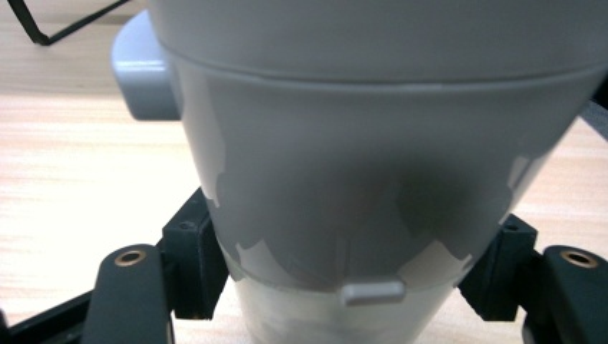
* **the point at x=16, y=271 farther than the point at x=564, y=270 by:** 8.5 cm.
* **the point at x=50, y=172-the point at x=438, y=316 closer to camera:** The point at x=438, y=316.
* **the point at x=56, y=141 distance from the point at x=62, y=168:** 3.5 cm.
* **the point at x=65, y=27 camera range:** 37.6 cm.
* **point-to-point distance the point at x=50, y=172–the point at x=65, y=27:** 28.3 cm.
* **distance the point at x=564, y=270 to the point at x=438, y=316:** 8.5 cm.
* **sensor-to-point at x=62, y=168 distance:** 19.8 cm.
* **sensor-to-point at x=56, y=141 distance:** 21.9 cm.
